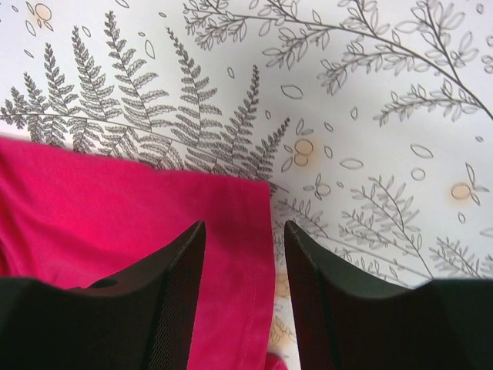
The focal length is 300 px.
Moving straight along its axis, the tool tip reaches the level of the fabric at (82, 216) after 0.019m.
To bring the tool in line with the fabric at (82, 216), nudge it left.
